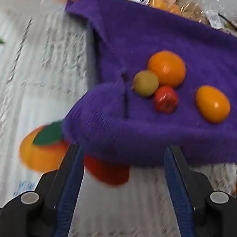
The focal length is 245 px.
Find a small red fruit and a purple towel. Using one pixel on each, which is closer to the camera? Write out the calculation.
Small red fruit: at (165, 99), depth: about 21.9 cm
Purple towel: at (128, 135), depth: about 16.2 cm
Comparison: 16.2 < 21.9
Answer: purple towel
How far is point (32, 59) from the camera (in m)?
0.22
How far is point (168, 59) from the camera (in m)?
0.25
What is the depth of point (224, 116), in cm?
23.4
